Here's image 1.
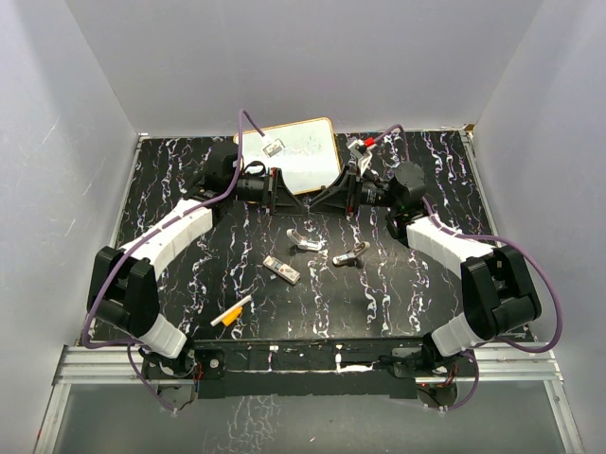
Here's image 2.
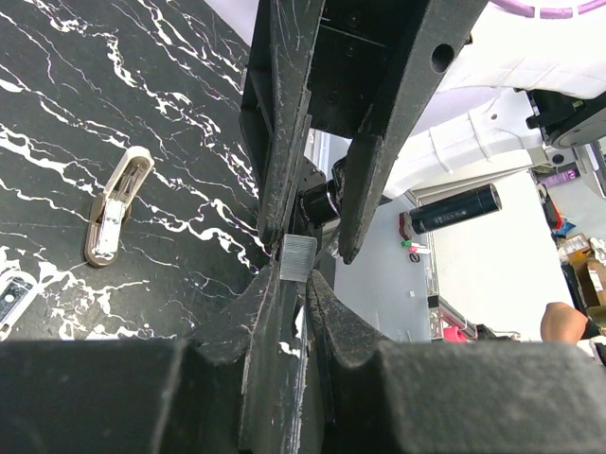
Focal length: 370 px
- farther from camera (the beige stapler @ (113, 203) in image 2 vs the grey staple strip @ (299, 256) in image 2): The beige stapler
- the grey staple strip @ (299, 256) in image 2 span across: 0.5 in
